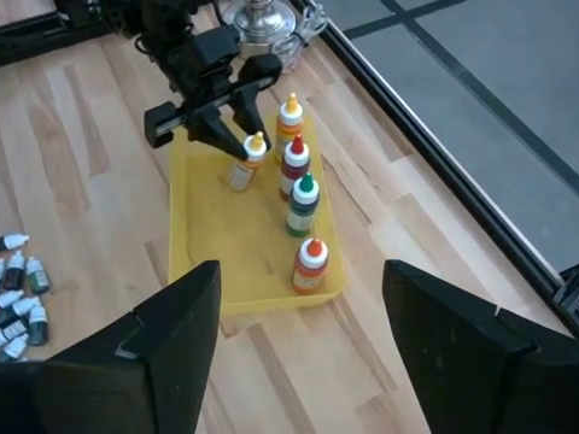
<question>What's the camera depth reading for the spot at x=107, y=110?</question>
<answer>585 millimeters</answer>
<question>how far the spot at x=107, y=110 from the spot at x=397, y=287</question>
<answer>599 millimeters</answer>
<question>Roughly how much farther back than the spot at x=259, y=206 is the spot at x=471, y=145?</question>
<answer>1163 millimeters</answer>
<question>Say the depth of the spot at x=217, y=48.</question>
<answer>402 millimeters</answer>
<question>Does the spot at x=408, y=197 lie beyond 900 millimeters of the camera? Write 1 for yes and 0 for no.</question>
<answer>0</answer>
